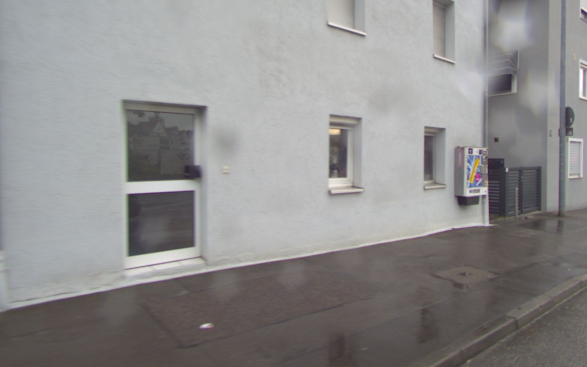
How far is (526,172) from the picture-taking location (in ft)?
39.7

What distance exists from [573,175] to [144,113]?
1408 cm

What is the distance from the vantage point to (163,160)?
4742 millimetres

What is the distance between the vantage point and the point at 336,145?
6.42 m

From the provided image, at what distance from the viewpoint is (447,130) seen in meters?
7.93

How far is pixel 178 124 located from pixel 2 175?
5.90ft

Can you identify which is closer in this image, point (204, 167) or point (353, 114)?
point (204, 167)

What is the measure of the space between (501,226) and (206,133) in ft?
23.4

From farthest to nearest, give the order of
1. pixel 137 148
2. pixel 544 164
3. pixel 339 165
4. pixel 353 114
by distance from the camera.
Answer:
pixel 544 164
pixel 339 165
pixel 353 114
pixel 137 148

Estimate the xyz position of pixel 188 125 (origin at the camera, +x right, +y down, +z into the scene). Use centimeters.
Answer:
(-132, -70, 491)

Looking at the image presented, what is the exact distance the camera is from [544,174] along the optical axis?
11614 millimetres

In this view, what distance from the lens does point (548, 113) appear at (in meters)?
11.5

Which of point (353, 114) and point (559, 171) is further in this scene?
point (559, 171)

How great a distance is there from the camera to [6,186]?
147 inches

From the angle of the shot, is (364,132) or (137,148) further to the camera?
(364,132)

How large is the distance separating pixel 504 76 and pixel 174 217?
12154 millimetres

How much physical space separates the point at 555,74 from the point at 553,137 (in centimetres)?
189

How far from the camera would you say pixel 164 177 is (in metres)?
4.79

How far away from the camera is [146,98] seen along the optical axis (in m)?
4.43

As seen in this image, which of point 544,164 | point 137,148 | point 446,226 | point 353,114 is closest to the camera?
point 137,148

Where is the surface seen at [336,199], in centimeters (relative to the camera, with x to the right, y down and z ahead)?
(69, 25, 616)

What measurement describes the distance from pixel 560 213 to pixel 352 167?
7.91m

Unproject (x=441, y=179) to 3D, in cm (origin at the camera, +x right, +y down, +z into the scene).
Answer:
(315, -7, 806)
